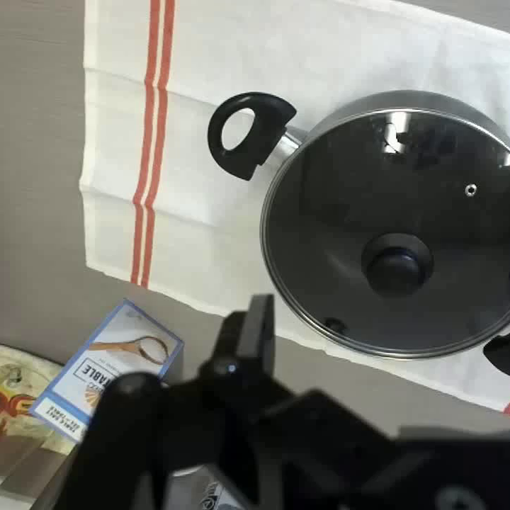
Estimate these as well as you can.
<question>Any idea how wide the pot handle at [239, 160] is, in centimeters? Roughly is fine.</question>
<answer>6cm</answer>
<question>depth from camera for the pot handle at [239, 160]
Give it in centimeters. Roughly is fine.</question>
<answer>45cm</answer>
